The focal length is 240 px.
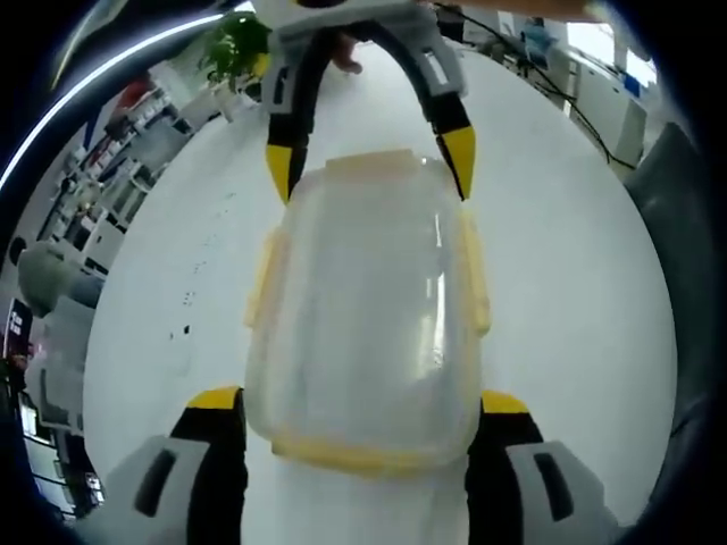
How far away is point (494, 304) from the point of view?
6.18 inches

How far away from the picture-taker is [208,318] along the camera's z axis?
22.1 centimetres

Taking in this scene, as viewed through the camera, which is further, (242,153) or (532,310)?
(242,153)

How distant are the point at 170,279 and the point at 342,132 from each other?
34.0cm

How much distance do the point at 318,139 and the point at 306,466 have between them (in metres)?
0.403

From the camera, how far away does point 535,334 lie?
0.138 meters

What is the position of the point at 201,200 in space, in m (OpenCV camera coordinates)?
(-0.284, -0.147, 0.348)

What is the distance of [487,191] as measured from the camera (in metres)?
0.202

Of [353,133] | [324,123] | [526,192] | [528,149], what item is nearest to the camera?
[526,192]

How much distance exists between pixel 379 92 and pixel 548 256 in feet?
1.411

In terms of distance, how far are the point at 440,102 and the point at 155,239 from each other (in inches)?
21.28

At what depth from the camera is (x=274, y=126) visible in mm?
127

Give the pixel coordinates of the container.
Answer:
[361, 312]

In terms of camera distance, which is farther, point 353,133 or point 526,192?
point 353,133

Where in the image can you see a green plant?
(233, 51)

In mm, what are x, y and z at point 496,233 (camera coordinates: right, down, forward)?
(121, -42, 181)

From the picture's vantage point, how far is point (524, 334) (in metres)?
0.141

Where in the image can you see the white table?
(568, 295)

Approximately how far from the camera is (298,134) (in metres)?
0.131

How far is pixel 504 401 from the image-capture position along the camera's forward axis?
8.3cm
